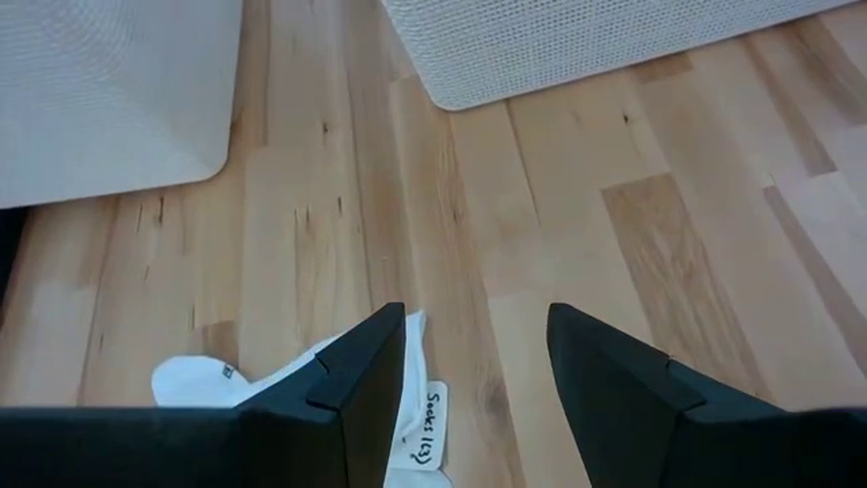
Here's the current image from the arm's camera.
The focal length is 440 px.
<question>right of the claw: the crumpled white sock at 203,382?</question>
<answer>Nope.</answer>
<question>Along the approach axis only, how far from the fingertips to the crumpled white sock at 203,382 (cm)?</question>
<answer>14.6 cm.</answer>
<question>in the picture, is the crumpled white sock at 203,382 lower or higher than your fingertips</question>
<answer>Lower.</answer>
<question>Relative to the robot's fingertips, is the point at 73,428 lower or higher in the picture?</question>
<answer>Lower.</answer>
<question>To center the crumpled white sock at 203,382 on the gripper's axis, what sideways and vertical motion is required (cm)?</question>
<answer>16.7 cm to the left, 12.8 cm down.</answer>
